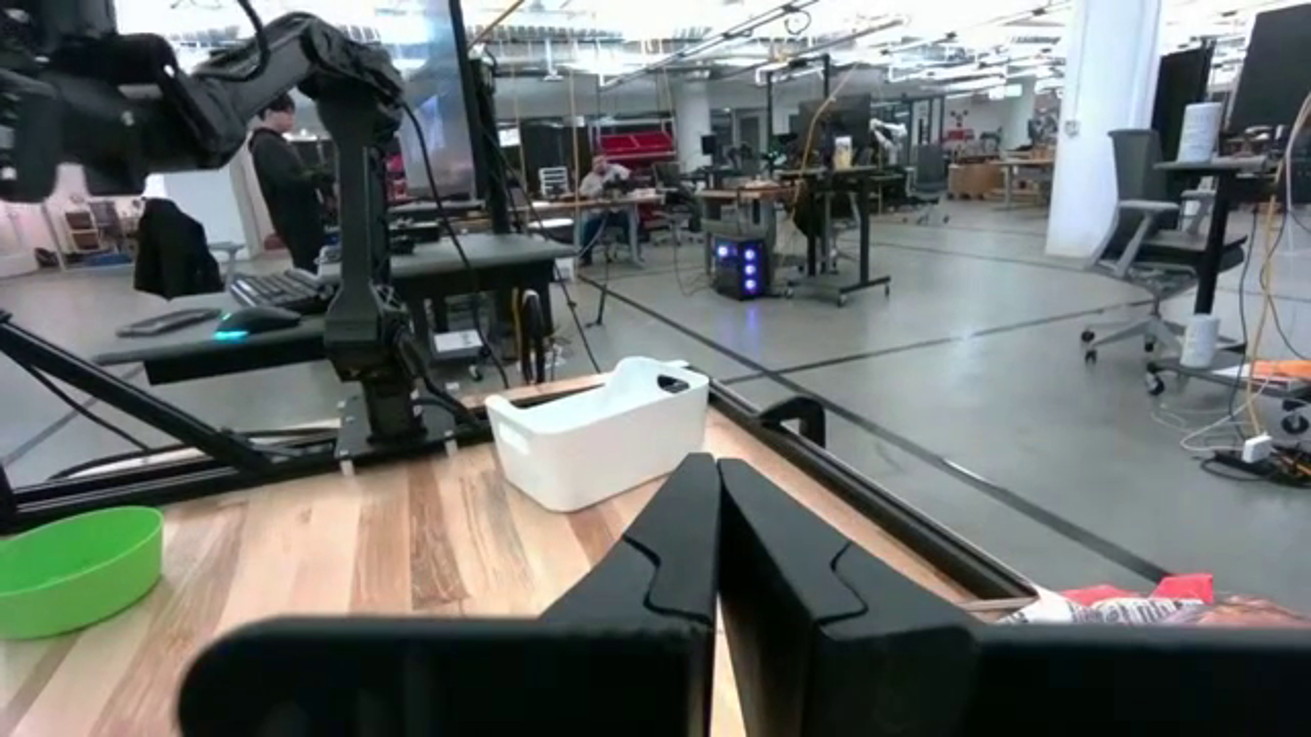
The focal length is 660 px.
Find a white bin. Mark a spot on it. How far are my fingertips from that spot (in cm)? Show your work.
Where the fingertips would meet: pixel (721, 487), depth ≈ 10.9 cm
White bin: pixel (588, 443), depth ≈ 57.4 cm
Forward = object depth - fingertip depth = 57.4 - 10.9 = 46.5 cm
Right of the fingertips ≈ -7.0 cm
Down from the fingertips ≈ 4.1 cm
Straight-line distance = √(forward² + right² + down²) = √(46.5² + (-7.0)² + 4.1²) = 47.2 cm
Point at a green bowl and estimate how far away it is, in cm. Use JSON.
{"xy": [93, 584], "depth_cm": 46.7}
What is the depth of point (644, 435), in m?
0.61
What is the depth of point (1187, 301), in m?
3.62
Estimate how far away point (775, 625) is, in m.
0.07
